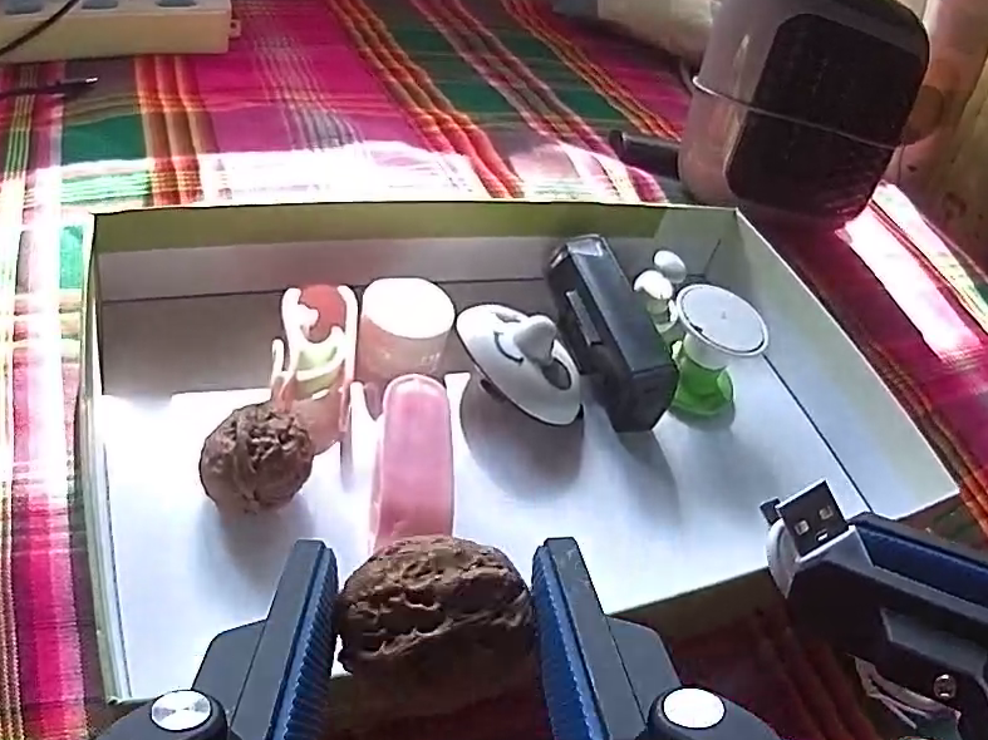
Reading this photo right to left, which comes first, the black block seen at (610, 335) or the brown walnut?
the black block
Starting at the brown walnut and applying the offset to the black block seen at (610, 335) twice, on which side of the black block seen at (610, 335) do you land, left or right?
right
